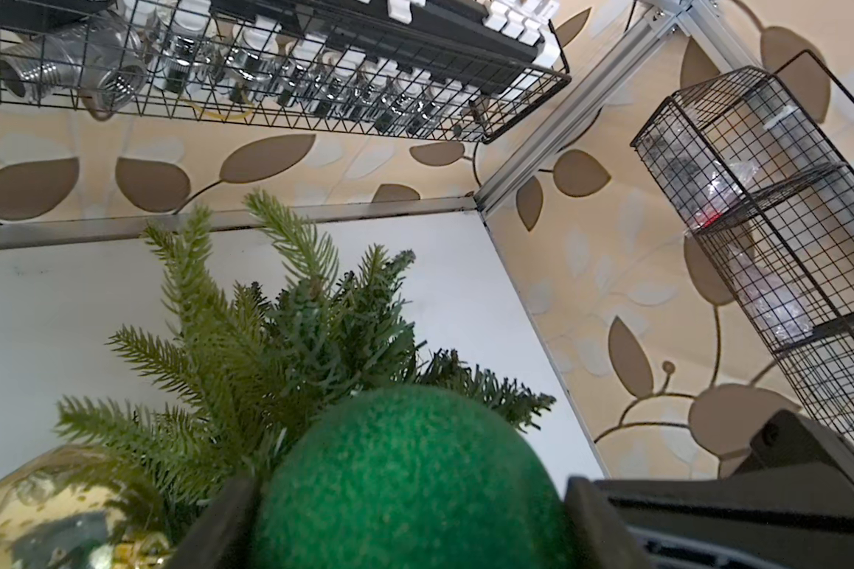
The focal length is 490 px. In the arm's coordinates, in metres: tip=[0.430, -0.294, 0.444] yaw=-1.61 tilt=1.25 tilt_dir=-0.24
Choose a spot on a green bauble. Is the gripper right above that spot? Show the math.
Green bauble: pixel (411, 518)
Spot straight below the gripper: (411, 504)
Gap right in the image ≈ -0.014 m
Gap up in the image ≈ -0.009 m
Image right, in the arm's axes = (cos(yaw), sin(yaw)) = (cos(-1.61), sin(-1.61)) = (-0.039, -0.999)
Image up, in the arm's axes = (-sin(yaw), cos(yaw)) = (0.999, -0.039)
Move = gap right × image right + gap up × image up = -0.014 × (-0.039, -0.999) + (-0.009) × (0.999, -0.039) = (-0.008, 0.014) m
Target = tip + move = (0.430, -0.294) + (-0.008, 0.014) = (0.422, -0.280) m
Length of the move = √((-0.008)² + 0.014²) = 0.016 m
Lined up (within 0.02 m)? 0.016 < 0.02, so yes
